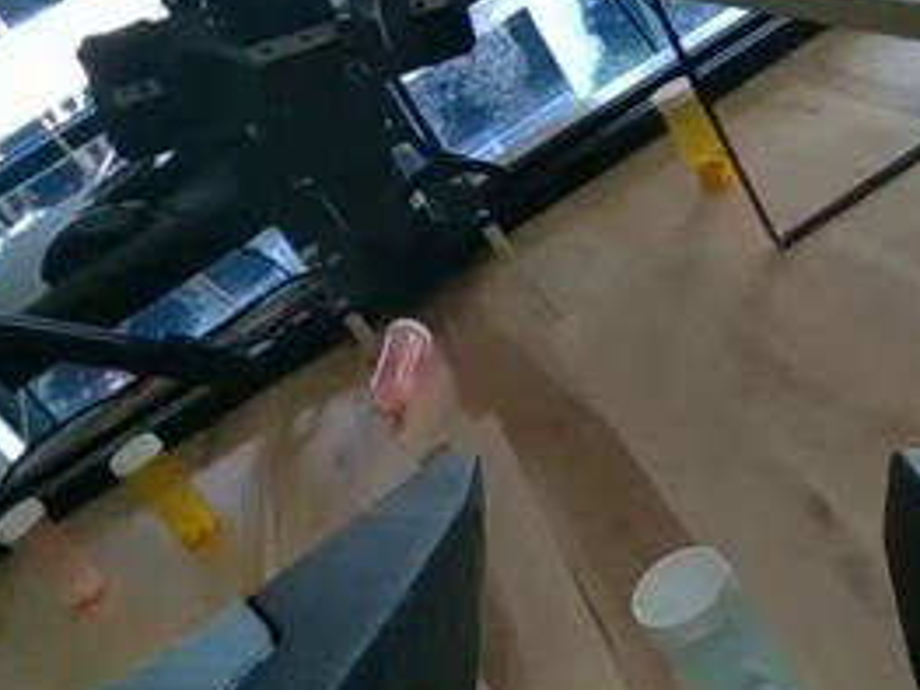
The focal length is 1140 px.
### Edge to edge, how wide is the white cap at <687, 583>?
around 2.6cm

### How far away from the viewer does the white cap at <687, 583> sit?
around 28.6cm

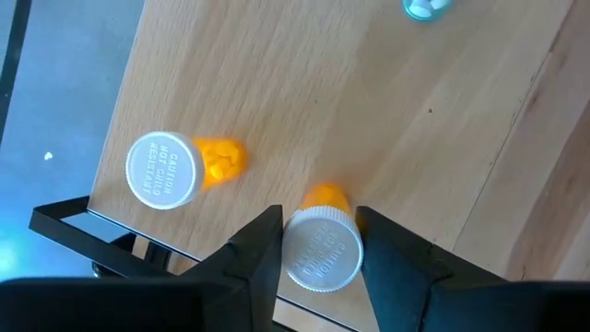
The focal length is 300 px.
### How far away from the viewer does the white cap at <164, 171> sit?
around 10.1cm

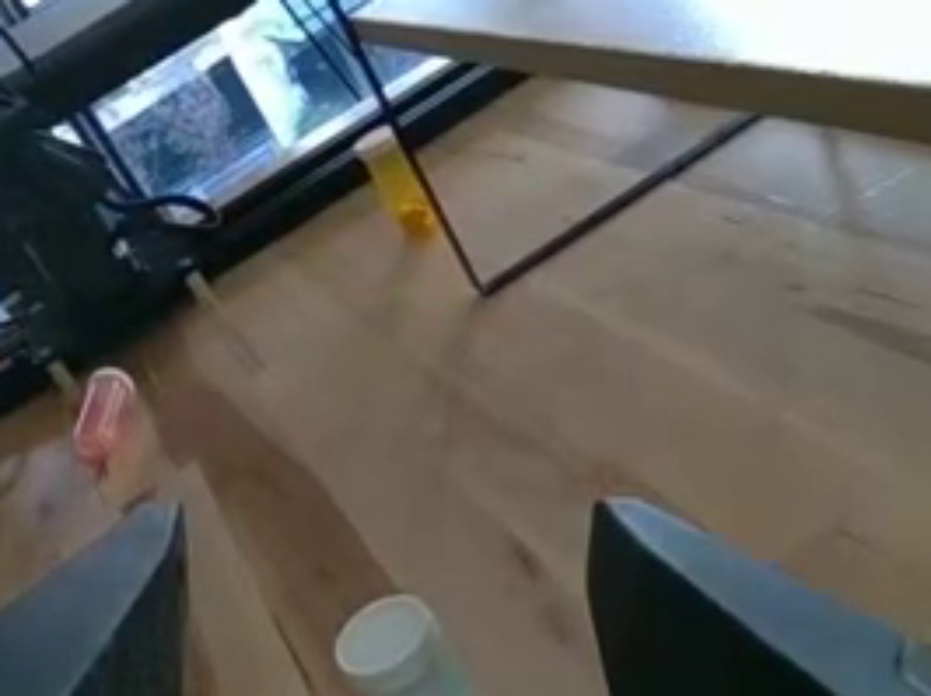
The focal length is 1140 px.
### How far away from the viewer does the white cap at <390, 634> sit?
around 28.5cm

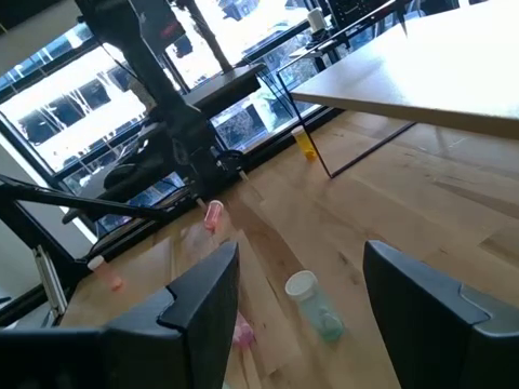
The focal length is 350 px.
### How far away from the viewer does the pink bottle at <97, 265> sit?
around 59.0cm

